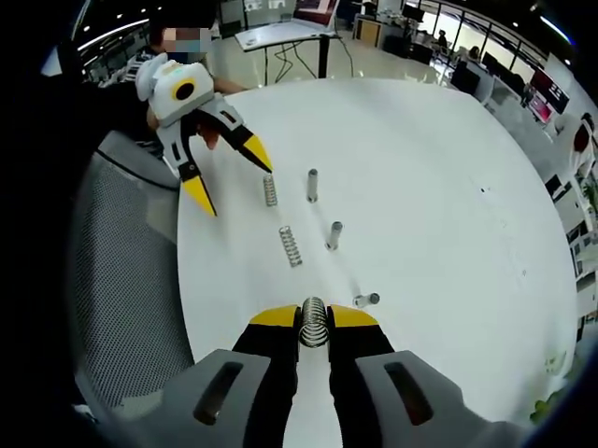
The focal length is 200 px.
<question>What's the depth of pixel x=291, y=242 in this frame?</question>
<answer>roughly 10.0 inches</answer>
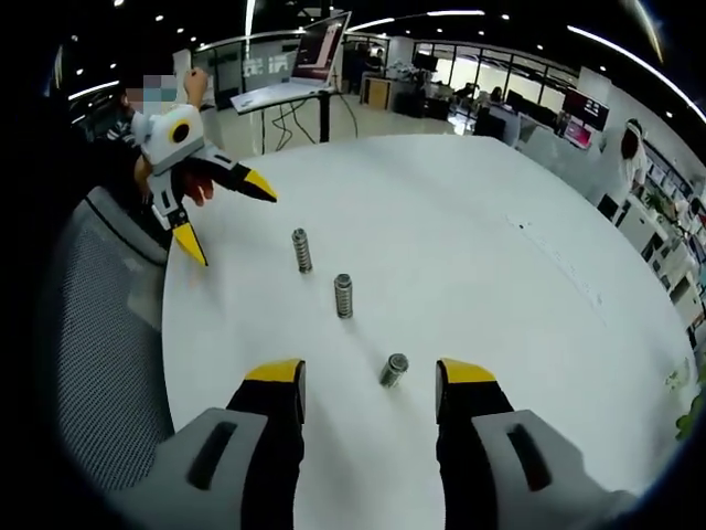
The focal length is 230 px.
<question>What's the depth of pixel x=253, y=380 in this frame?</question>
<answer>roughly 3.2 inches</answer>
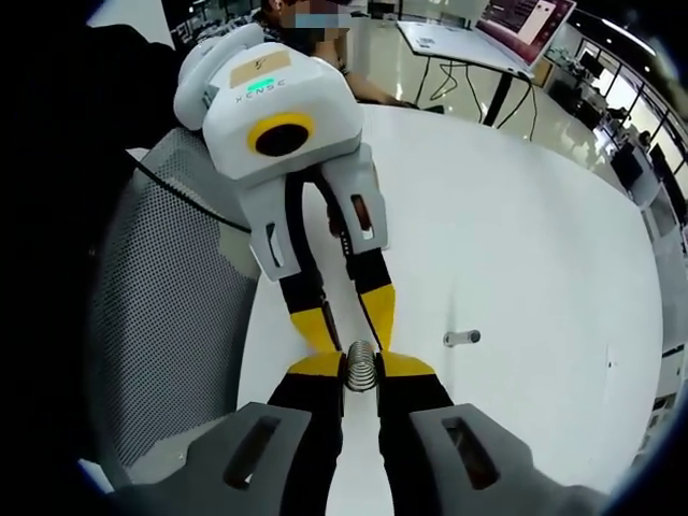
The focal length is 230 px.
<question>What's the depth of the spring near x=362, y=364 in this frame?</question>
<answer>roughly 4.0 inches</answer>
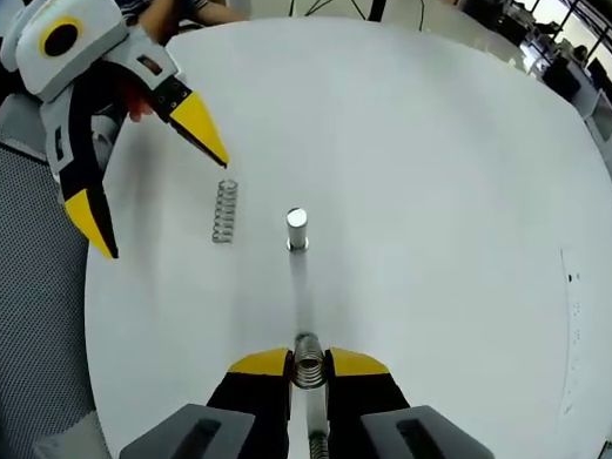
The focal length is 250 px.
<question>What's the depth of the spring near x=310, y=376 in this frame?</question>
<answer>roughly 3.9 inches</answer>
